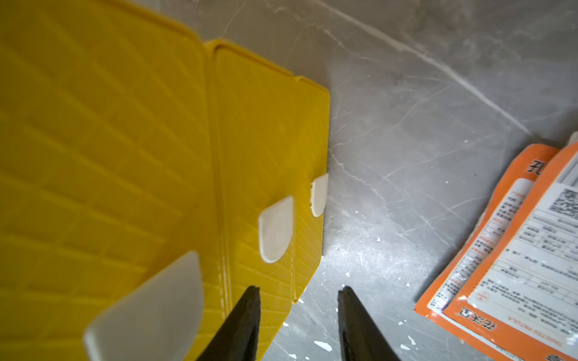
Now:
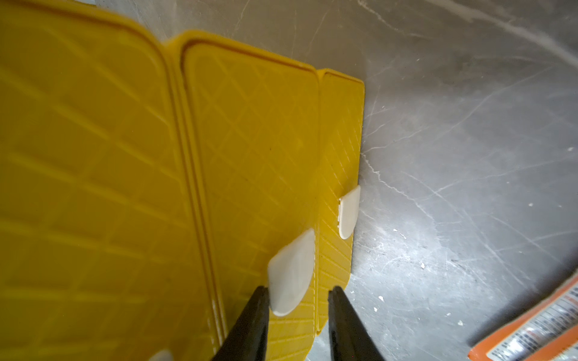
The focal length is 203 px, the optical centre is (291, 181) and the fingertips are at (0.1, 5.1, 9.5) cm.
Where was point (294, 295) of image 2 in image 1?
[277, 247]
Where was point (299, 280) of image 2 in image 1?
[281, 234]
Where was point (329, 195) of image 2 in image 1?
[303, 178]
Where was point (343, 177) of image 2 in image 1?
[314, 164]
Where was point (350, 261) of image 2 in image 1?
[321, 244]
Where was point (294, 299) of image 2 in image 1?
[277, 251]
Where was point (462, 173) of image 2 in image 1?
[402, 161]
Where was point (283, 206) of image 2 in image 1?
[270, 175]
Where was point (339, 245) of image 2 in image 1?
[312, 225]
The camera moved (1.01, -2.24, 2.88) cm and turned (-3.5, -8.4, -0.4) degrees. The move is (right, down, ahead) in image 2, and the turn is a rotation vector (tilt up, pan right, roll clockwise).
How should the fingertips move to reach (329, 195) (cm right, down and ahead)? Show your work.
In image 1: (303, 178)
Lens distortion: small
Corrected for the turn = (303, 178) rotated by (3.5, 8.4, 0.4) degrees = (333, 166)
Disparity in y = 166 - 195 = -29 px
Pixels from centre = 166 - 181 = -15 px
Depth = (focal length * move down - pixels from centre * move ahead) / disparity = (203 * (-2.24) - (-15) * 2.88) / (-29) = (-454.72 - (-43.2)) / (-29) = -411.52 / (-29) = 14.2 cm
Right of the camera = (x - centre x) * depth / focal length = (329 - 291) * 14.2 / 203 = 2.7 cm
Down from the camera = (y - centre y) * depth / focal length = (195 - 181) * 14.2 / 203 = 1.0 cm
From the fingertips = (right, down, depth) - fingertips = (2.7, 1.0, 14.2) - (0.1, 5.1, 9.5) = (2.6, -4.1, 4.7) cm
Would the fingertips close on that exact spot? no
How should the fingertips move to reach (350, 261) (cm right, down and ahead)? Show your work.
In image 1: (321, 244)
Lens distortion: small
Corrected for the turn = (321, 244) rotated by (3.5, 8.4, 0.4) degrees = (351, 233)
Disparity in y = 233 - 261 = -28 px
Pixels from centre = 233 - 181 = 52 px
Depth = (focal length * move down - pixels from centre * move ahead) / disparity = (203 * (-2.24) - 52 * 2.88) / (-28) = (-454.72 - 149.76) / (-28) = -604.48 / (-28) = 21.6 cm
Right of the camera: about 6.2 cm
Down from the camera: about 8.0 cm
From the fingertips = (right, down, depth) - fingertips = (6.2, 8.0, 21.6) - (0.1, 5.1, 9.5) = (6.1, 2.9, 12.1) cm
Would the fingertips close on that exact spot? no
